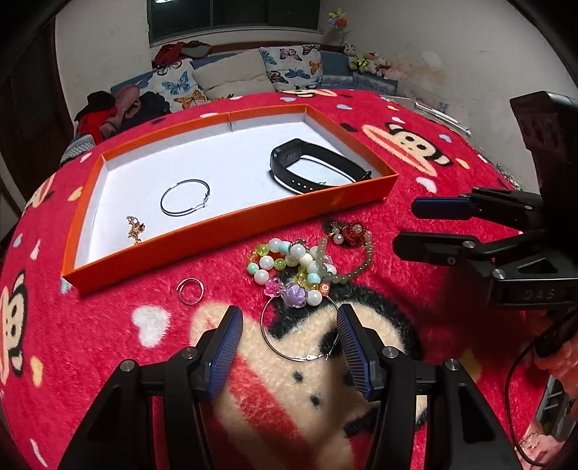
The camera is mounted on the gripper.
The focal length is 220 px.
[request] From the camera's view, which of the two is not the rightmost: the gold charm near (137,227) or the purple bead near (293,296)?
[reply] The gold charm.
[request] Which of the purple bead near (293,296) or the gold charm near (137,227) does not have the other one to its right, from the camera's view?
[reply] The purple bead.
